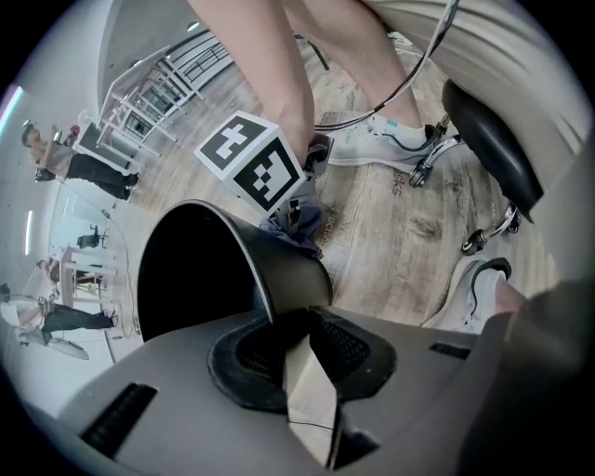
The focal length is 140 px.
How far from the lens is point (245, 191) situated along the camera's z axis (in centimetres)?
11.3

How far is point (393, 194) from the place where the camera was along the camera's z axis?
0.289 m

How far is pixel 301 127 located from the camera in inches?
5.32

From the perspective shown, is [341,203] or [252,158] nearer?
[252,158]

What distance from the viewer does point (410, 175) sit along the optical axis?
0.908 feet

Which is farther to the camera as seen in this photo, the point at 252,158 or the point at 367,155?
the point at 367,155

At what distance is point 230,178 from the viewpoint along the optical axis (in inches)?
3.83

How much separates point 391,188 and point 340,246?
19.1cm

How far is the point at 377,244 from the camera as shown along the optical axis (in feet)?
0.919

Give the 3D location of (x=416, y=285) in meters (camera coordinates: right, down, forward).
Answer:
(0.247, 0.102, 0.236)

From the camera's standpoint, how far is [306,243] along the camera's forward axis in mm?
277

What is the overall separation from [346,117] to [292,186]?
18.00 inches

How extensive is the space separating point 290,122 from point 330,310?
186 millimetres

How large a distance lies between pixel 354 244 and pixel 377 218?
80mm

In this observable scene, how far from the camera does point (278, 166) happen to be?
0.118m

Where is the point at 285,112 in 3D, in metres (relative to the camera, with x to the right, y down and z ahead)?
(-0.014, -0.136, 0.122)

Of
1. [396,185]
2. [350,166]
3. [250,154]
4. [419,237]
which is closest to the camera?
[250,154]
